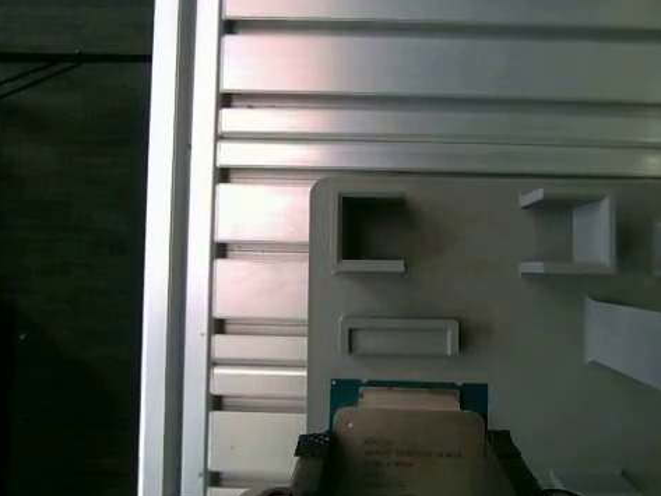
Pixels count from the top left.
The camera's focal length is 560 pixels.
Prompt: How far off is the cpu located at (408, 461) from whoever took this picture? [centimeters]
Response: Seen from the camera, the cpu located at (408, 461) lies at a depth of 15.2cm.

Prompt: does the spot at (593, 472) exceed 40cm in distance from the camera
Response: No.

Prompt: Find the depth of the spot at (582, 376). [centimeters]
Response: The z-distance from the camera to the spot at (582, 376) is 27.3cm.

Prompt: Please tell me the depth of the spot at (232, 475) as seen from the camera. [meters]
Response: Seen from the camera, the spot at (232, 475) lies at a depth of 0.296m.

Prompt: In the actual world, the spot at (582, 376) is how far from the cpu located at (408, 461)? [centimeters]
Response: A string stretched from the spot at (582, 376) to the cpu located at (408, 461) would measure 16.2cm.

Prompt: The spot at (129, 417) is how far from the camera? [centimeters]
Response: The spot at (129, 417) appears at a camera distance of 116.8cm.

